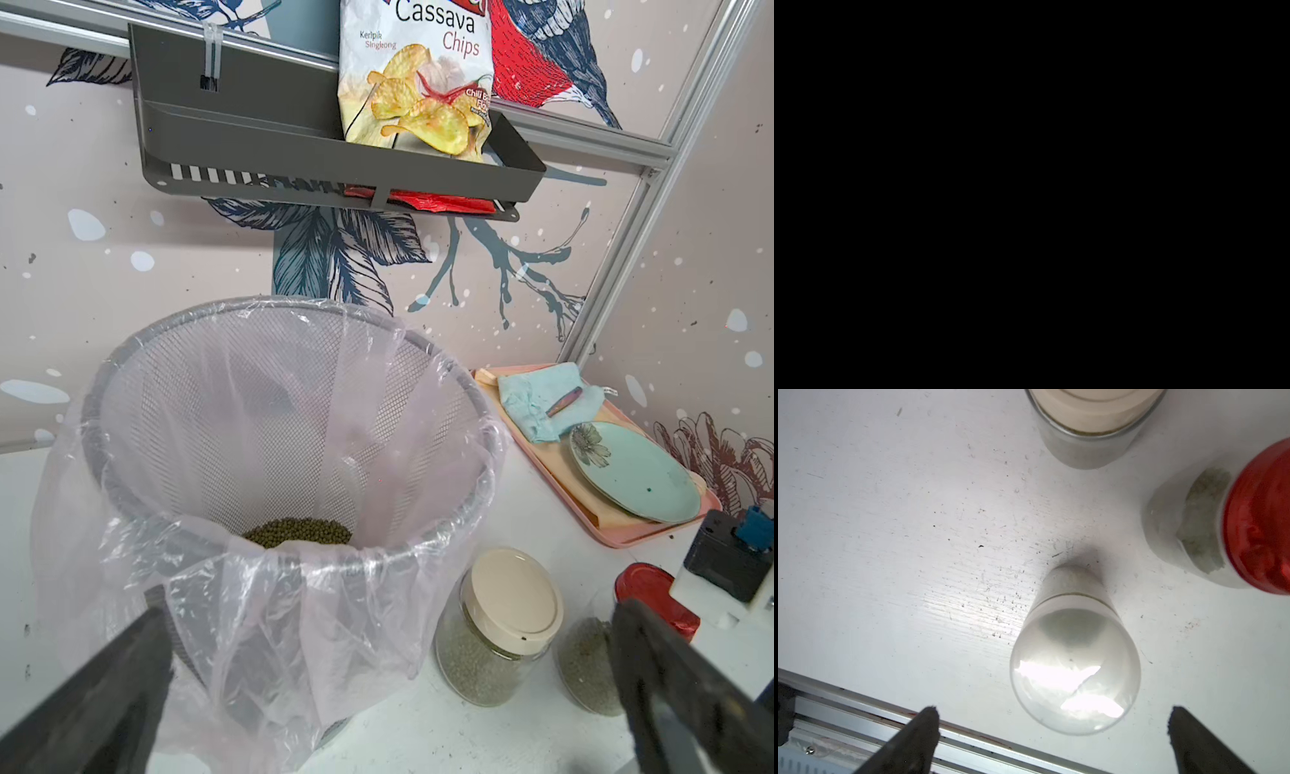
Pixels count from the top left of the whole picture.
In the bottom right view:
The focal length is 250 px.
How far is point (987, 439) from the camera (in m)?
0.229
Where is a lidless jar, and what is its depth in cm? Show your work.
Position in the image: (1073, 665)
Edge pixels: (1011, 684), (1123, 626)
Span in the image = √((1123 − 1011)² + (684 − 626)²) = 126 px
Real span ≈ 6.3 cm
Depth = focal length × real span / span in the image = 250 × 6.3 / 126 = 12.5 cm
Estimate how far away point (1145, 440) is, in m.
0.219
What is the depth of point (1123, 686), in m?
0.119
